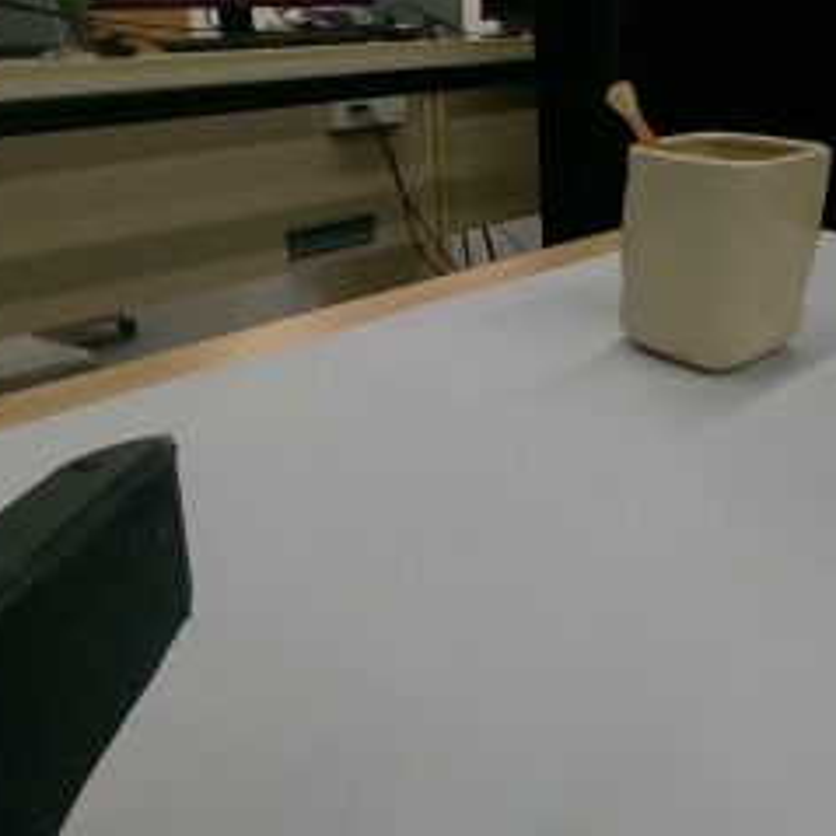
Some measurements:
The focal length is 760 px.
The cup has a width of 97 millimetres.
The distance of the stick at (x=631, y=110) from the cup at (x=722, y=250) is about 83 millimetres.
